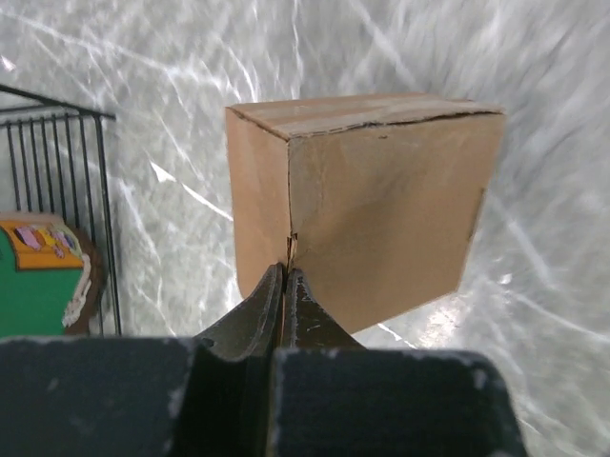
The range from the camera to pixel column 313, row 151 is 124 mm.
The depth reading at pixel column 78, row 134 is 345 mm.
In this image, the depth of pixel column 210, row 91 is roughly 314 mm.
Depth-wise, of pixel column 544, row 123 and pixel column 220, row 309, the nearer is pixel column 544, row 123.
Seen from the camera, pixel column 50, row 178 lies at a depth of 356 mm.
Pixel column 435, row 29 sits 271 mm from the camera.
